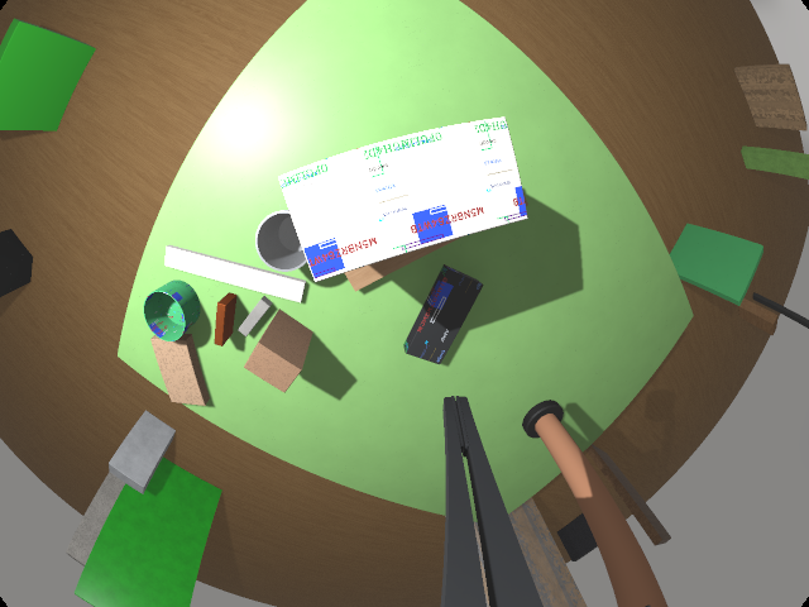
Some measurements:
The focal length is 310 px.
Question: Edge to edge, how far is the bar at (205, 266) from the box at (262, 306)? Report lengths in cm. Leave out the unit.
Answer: 0.7

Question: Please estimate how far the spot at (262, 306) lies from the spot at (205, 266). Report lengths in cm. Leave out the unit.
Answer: 10.4

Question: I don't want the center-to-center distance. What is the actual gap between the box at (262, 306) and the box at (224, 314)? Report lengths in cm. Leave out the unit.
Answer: 1.2

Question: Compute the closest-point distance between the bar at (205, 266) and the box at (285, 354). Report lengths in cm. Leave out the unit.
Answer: 2.1

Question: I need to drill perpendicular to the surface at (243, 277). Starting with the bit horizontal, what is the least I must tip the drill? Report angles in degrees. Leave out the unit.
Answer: 90

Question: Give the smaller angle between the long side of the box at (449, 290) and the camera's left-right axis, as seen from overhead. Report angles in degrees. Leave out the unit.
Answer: 65

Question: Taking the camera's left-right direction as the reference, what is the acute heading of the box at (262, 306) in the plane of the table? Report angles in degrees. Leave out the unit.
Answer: 45

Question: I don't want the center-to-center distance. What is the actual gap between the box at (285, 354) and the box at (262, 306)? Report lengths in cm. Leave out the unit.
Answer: 1.3

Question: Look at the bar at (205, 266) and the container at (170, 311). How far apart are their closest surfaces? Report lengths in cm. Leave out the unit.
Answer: 2.0

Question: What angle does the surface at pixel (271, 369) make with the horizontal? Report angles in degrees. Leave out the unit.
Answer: 0

